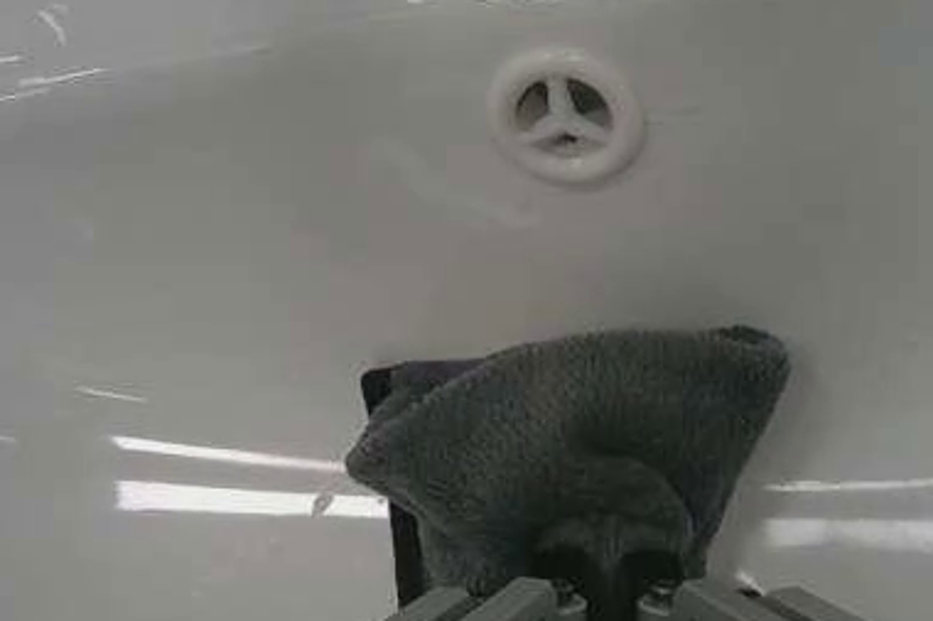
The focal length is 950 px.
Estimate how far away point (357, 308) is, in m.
0.19
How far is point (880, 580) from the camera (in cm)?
19.9
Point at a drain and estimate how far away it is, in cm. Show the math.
Position in the image: (568, 121)
Edges: (489, 116), (642, 116)
Size in pixels = 642 - 489 = 153 px
True size ≈ 2.6 cm
Depth = focal length × true size / size in pixels = 950 × 2.6 / 153 = 16.1 cm
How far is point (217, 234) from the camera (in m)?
0.19
